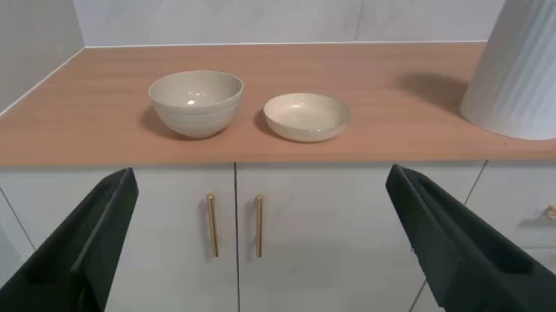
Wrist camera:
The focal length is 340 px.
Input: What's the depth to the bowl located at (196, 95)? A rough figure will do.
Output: 0.58 metres
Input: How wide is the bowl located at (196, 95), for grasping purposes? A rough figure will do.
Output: 0.12 metres
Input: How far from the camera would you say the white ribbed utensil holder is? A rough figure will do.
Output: 0.51 metres
